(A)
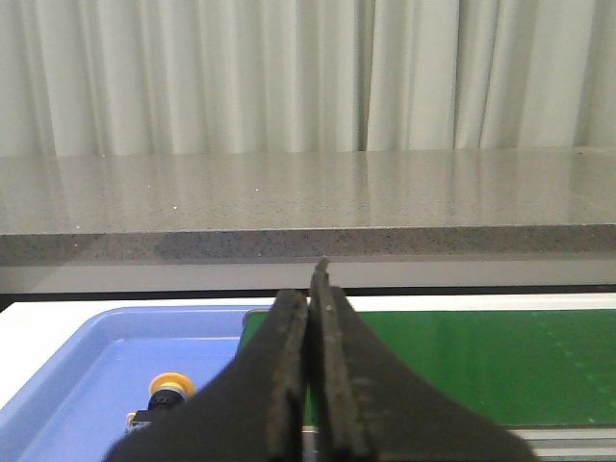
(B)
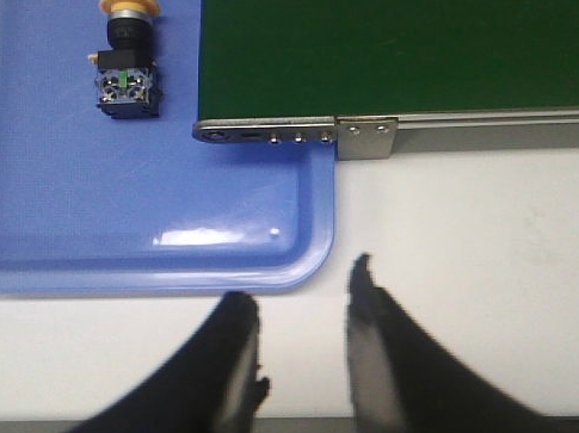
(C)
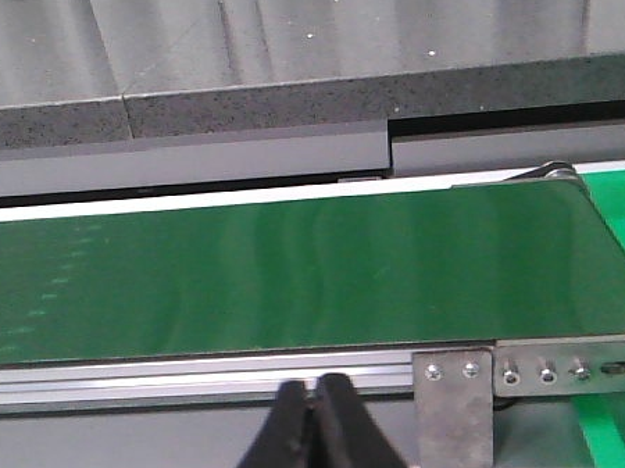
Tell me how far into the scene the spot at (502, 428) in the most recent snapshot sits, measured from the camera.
approximately 339mm
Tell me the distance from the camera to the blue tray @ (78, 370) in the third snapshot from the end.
approximately 470mm
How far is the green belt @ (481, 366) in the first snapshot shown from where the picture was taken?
approximately 359mm
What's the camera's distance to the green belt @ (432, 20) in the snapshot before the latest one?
approximately 318mm
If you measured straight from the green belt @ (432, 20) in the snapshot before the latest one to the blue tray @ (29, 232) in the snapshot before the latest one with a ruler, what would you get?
approximately 280mm
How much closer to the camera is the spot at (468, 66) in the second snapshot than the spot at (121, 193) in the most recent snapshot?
331mm
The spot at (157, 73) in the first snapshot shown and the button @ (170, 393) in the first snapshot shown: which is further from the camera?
the spot at (157, 73) in the first snapshot shown
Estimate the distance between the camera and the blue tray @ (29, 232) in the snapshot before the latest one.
approximately 383mm
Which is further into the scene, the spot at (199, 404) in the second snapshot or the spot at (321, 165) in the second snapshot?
the spot at (321, 165) in the second snapshot
